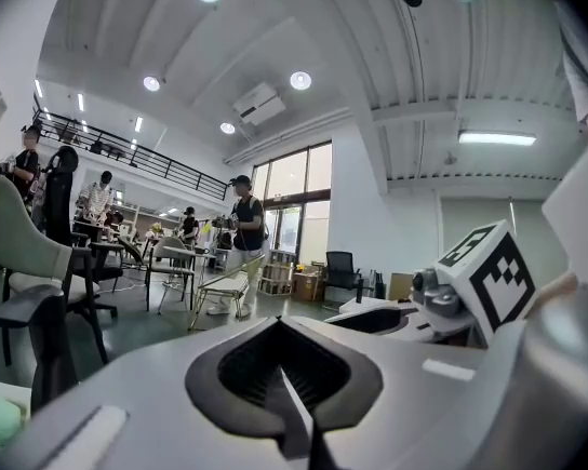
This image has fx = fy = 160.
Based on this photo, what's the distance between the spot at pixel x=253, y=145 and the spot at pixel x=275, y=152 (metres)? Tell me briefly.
About 0.84 m, straight-line.

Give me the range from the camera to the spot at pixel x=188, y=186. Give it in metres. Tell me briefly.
Approximately 5.03 m.

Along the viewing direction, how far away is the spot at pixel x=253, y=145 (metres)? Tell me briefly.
Close to 5.38 m.

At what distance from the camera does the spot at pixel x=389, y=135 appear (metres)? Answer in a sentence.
I'd estimate 2.01 m.

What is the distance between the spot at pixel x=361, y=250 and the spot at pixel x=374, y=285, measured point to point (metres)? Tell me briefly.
0.78 m or so.

